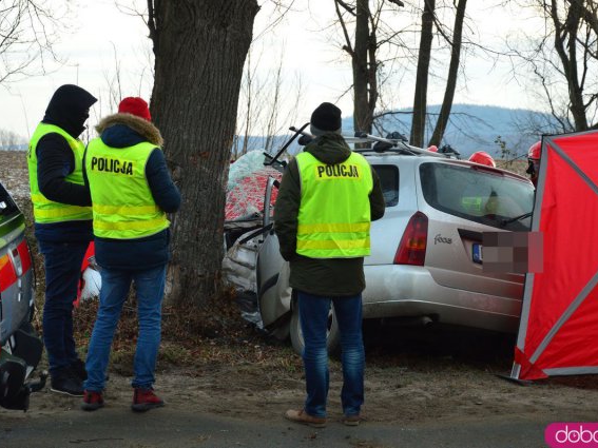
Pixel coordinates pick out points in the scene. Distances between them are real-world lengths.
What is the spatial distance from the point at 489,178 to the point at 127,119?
3.06m

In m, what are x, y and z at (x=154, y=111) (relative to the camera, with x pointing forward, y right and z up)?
(8.42, -1.30, 1.01)

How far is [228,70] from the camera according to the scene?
27.3 ft

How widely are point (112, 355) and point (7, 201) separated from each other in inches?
93.9

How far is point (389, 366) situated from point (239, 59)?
304 cm

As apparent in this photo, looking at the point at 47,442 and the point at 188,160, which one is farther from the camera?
the point at 188,160

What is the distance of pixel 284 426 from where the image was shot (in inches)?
219

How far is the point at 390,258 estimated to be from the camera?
682 cm

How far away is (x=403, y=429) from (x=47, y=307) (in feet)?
7.77

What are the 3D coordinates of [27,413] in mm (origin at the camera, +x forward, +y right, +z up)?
(5624, -1627, -1140)

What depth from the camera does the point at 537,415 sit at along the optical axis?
5.88 m

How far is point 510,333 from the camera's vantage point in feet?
23.5

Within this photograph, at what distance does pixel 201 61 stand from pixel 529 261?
3385 mm

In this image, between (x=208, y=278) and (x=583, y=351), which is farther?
(x=208, y=278)

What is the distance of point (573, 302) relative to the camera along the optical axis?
658 cm

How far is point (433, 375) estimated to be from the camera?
7.11 meters

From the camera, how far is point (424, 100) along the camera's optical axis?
1958 cm

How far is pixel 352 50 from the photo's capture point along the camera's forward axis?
18.8 meters

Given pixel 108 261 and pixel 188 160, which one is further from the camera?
pixel 188 160

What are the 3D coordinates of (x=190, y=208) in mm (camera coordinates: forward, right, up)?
(8257, -958, 139)

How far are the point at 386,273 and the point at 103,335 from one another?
216cm

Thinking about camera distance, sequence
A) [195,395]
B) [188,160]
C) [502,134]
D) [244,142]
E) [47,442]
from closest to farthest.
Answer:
[47,442], [195,395], [188,160], [244,142], [502,134]

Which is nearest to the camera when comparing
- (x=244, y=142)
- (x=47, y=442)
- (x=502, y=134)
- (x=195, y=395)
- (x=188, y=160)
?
(x=47, y=442)
